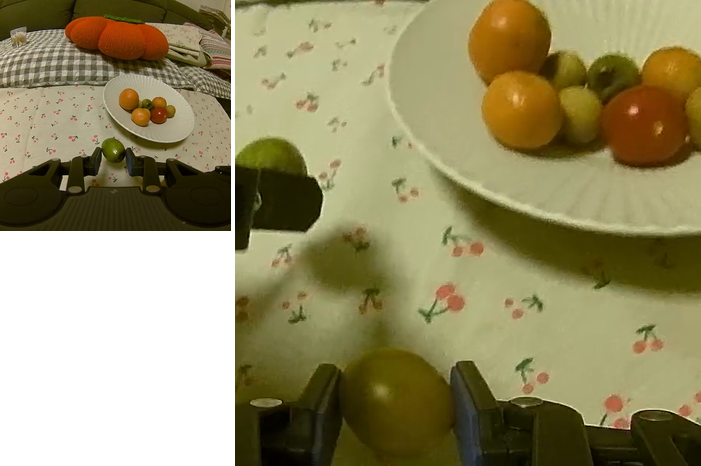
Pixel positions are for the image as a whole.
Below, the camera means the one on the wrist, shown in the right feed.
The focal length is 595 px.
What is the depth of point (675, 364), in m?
0.184
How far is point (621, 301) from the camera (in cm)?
20.5
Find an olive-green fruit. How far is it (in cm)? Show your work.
Position in the image: (395, 400)
Opposite edges: (392, 348), (401, 457)
Apparent size = √((401 - 392)² + (457 - 348)²) = 109 px
Actual size ≈ 2.5 cm
Depth = focal length · actual size / apparent size = 595 · 2.5 / 109 = 13.6 cm
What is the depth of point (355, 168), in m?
0.273
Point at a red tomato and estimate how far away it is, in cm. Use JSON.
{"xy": [644, 125], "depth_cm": 22.3}
